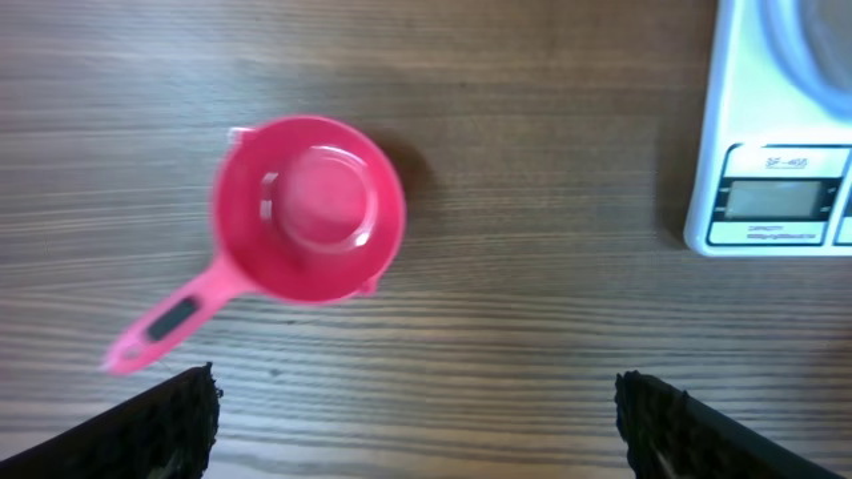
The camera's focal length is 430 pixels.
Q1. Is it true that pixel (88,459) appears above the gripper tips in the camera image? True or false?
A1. false

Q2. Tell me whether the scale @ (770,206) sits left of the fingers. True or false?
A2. false

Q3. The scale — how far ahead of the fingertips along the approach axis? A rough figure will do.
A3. around 14cm

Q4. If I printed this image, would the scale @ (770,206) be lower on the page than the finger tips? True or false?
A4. false

